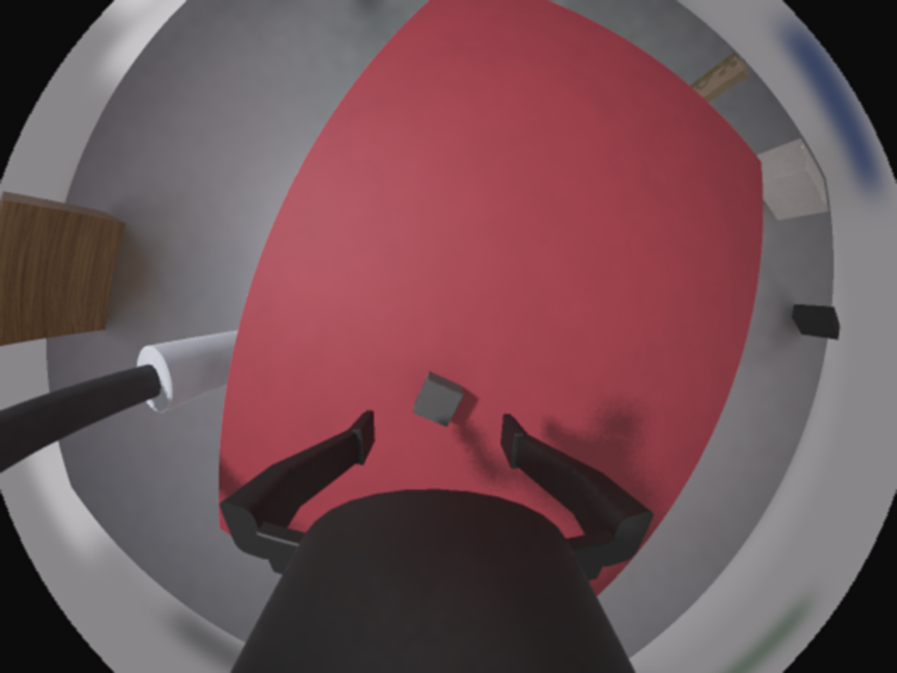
alignment move for point <307, 422>? Roughly is fine.
Left: 14 centimeters, down: 5 centimeters
Is the gripper going to be short of the block even after moving 20 centimeters in the direction it points?
No
Is the gripper's aim off point <470, 382> by no more than 1.4 centimeters?
No
Gripper-to-point <568, 111> alignment offset, please. Roughly is fine.
Right: 14 centimeters, up: 30 centimeters
How far does the hand need to go straight ahead to be even with point <470, 382>? Roughly is fine.
11 centimeters
How far forward until the jaws are level with point <307, 422>? Roughly is fine.
11 centimeters
